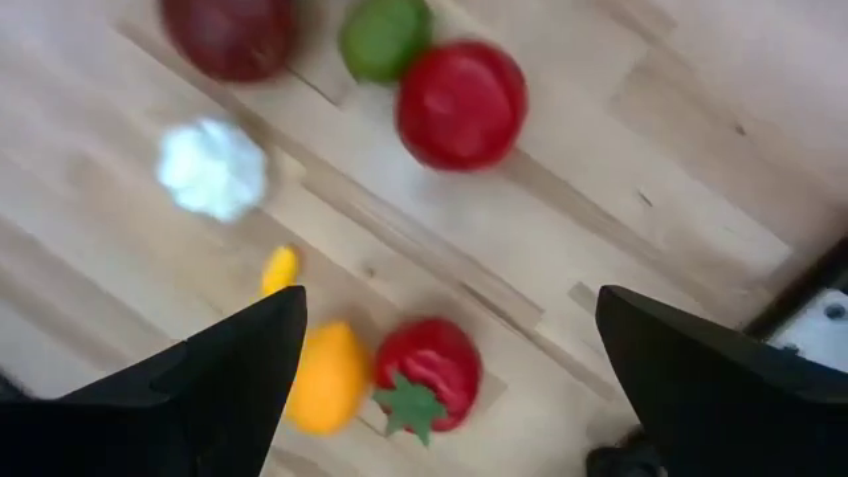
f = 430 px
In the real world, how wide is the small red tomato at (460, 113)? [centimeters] Approximately 6.4 cm.
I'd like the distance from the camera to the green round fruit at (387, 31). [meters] Approximately 0.212 m.
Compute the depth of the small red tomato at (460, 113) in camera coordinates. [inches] Approximately 8.0 in.
